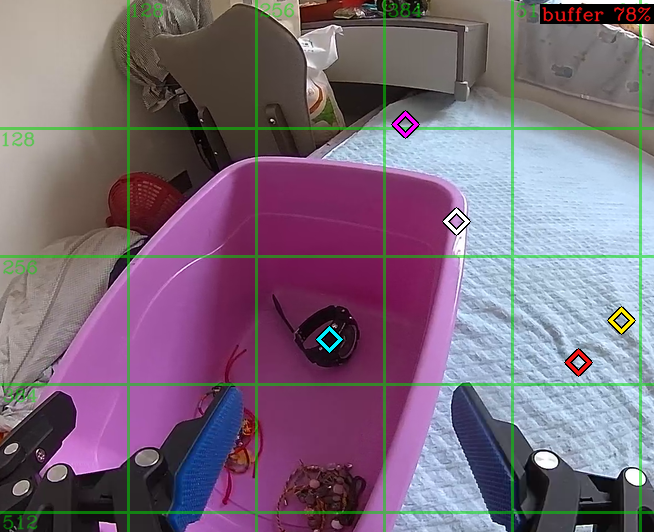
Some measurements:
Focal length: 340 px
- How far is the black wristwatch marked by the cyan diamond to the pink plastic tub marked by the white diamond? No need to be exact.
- About 0.18 meters.
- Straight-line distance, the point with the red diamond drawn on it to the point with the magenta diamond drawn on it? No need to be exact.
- About 0.67 meters.
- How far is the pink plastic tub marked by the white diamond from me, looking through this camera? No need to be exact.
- About 0.24 meters.
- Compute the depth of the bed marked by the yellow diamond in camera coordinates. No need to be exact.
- About 0.34 meters.
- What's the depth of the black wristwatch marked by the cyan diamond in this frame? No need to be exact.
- About 0.35 meters.
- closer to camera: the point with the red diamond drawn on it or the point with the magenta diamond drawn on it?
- The point with the red diamond drawn on it.
